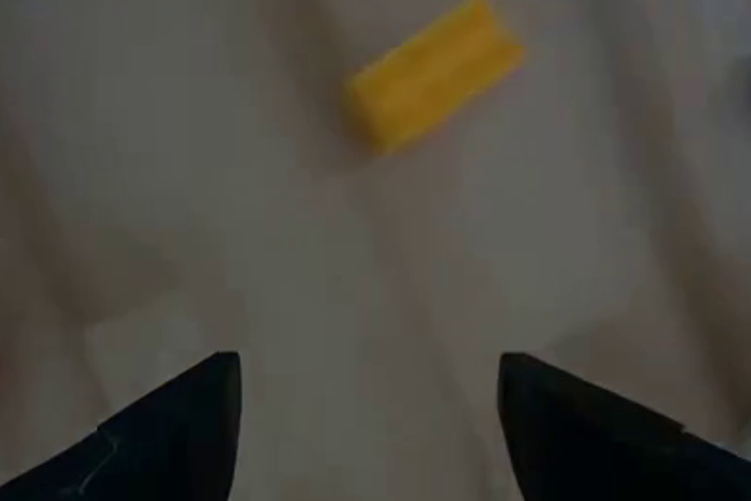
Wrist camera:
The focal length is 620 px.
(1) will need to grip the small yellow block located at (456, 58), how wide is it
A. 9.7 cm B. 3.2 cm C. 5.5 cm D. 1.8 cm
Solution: B
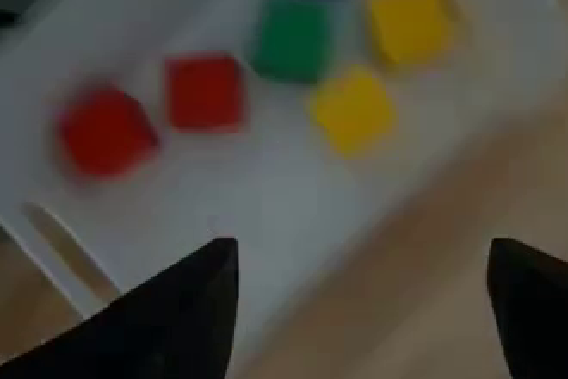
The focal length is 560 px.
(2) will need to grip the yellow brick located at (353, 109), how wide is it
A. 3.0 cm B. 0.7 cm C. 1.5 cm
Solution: A
